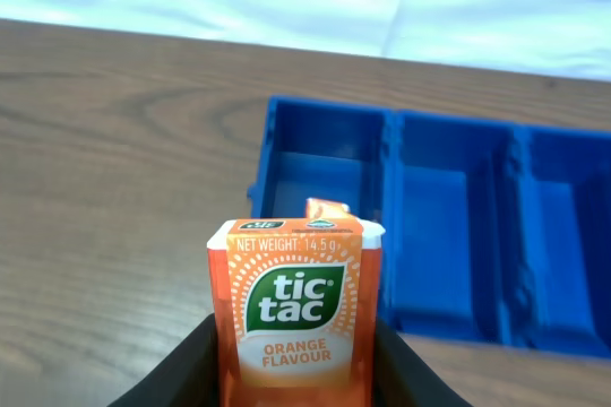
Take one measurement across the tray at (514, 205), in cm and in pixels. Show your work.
Physical size ≈ 18.0 cm
Opposite edges: (445, 338), (470, 119)
Size in the image = √((470 − 445)² + (338 − 119)²) = 220 px
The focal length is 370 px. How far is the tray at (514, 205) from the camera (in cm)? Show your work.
Distance = focal length × physical size ÷ size in the image = 370 × 18.0 ÷ 220 = 30.3 cm
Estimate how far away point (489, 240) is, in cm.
31.5
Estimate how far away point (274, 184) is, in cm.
33.6
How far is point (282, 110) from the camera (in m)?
0.311
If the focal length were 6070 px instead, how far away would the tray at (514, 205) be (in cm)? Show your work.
Distance = focal length × physical size ÷ size in the image = 6070 × 18.0 ÷ 220 = 496.6 cm
